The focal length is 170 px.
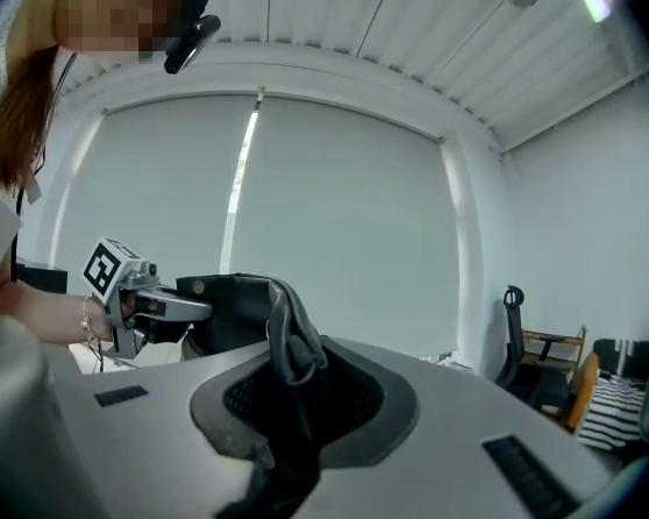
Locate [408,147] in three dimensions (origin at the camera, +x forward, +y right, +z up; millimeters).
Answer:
(1308, 758, 970)

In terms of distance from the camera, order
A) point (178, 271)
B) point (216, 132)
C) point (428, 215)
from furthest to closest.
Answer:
point (428, 215), point (216, 132), point (178, 271)

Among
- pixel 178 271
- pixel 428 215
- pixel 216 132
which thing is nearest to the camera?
pixel 178 271

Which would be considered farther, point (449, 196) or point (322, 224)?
point (449, 196)

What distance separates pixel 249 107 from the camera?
98.9cm

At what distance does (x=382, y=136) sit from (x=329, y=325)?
149.2 centimetres

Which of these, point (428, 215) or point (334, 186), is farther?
point (428, 215)

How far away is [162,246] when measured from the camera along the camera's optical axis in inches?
31.65

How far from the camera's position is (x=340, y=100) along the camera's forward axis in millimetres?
1120

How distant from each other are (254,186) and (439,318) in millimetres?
1619

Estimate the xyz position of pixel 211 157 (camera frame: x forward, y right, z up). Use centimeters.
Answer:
(90.8, -73.7, 66.7)

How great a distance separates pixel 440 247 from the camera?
128.0 centimetres

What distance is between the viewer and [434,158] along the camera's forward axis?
1.378 m

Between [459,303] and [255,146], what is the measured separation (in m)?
1.983

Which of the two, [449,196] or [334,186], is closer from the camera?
[334,186]

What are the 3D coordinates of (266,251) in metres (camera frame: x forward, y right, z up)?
(0.963, -0.327, 0.042)

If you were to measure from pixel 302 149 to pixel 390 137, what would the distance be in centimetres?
78.9

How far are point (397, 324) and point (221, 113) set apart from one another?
6.526 feet

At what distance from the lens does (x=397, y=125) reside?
1.295m

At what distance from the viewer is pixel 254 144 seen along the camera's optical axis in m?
0.985

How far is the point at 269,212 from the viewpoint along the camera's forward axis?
3.219 ft

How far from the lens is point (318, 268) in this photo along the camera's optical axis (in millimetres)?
1029

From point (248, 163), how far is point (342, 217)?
27.67 inches
